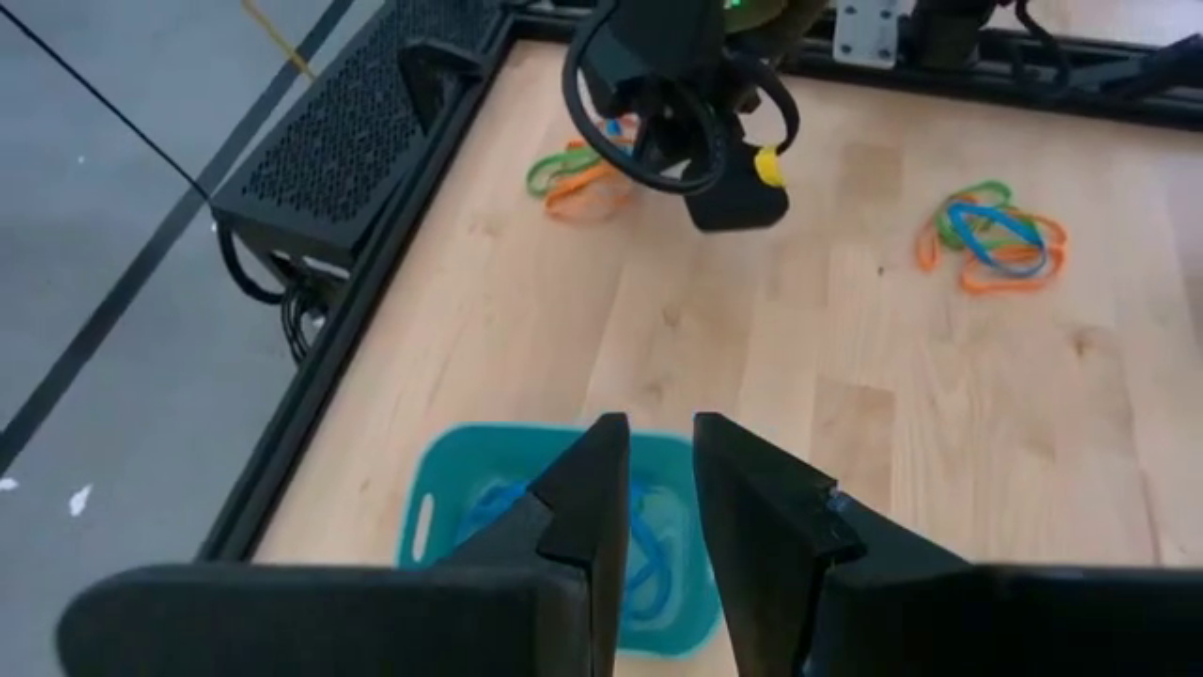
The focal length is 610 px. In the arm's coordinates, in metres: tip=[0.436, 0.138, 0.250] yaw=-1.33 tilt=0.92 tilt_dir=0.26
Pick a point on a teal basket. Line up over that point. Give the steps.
Teal basket: at (485, 454)
Going straight down, the gripper lands at: (643, 630)
Offset right in the image ≈ -0.084 m
Offset up in the image ≈ 0.086 m
Image right, in the arm's axes = (cos(yaw), sin(yaw)) = (cos(-1.33), sin(-1.33)) = (0.238, -0.971)
Image up, in the arm's axes = (-sin(yaw), cos(yaw)) = (0.971, 0.238)
Move = offset right × image right + offset up × image up = -0.084 × (0.238, -0.971) + 0.086 × (0.971, 0.238) = (0.064, 0.102) m
Target = tip + move = (0.436, 0.138) + (0.064, 0.102) = (0.500, 0.240) m
Distance to move = √(0.064² + 0.102²) = 0.120 m
Already lined up (within 0.02 m)? 0.120 ≥ 0.02, so no
